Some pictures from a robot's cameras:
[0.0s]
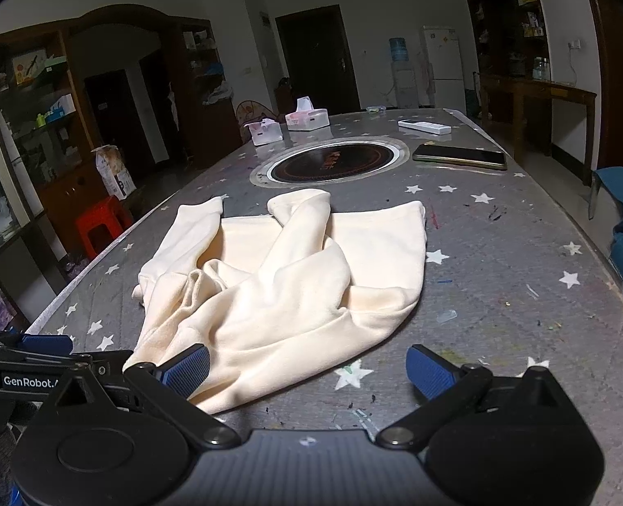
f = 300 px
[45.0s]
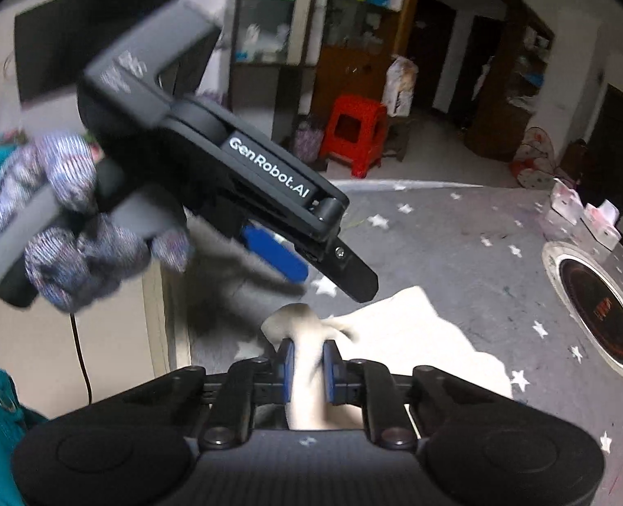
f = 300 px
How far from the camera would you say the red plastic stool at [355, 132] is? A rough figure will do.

Approximately 1902 millimeters

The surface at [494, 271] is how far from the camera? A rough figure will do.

Approximately 330 millimeters

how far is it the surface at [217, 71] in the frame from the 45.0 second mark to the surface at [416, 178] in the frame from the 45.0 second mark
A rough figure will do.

Approximately 1596 millimeters

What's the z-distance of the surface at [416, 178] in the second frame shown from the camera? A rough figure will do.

Approximately 2191 millimeters

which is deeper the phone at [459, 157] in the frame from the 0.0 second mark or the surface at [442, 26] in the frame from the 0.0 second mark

The surface at [442, 26] in the frame from the 0.0 second mark

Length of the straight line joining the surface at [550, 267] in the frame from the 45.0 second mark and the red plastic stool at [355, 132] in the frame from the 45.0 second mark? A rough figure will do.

Approximately 1736 millimeters

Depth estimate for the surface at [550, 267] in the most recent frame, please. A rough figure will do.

Approximately 372 millimeters

